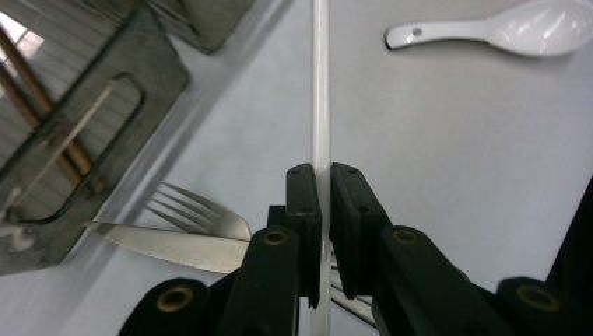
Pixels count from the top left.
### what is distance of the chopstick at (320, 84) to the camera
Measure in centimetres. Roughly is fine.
Approximately 9 cm.

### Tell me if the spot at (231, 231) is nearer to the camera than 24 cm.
Yes.

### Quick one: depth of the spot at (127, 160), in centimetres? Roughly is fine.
Around 19 cm.

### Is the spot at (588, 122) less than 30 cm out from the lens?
Yes.

